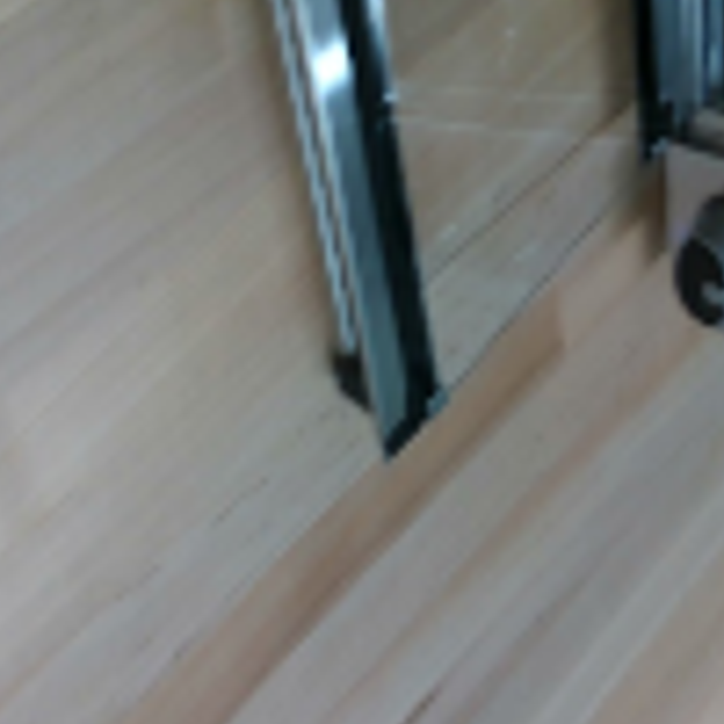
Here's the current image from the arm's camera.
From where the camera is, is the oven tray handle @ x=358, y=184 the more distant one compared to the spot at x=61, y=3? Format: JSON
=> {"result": true}
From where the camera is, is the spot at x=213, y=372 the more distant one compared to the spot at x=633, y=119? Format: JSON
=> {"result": false}
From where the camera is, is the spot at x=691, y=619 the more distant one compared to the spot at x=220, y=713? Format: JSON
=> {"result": true}
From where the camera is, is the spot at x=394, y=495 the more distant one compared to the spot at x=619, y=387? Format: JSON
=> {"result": false}
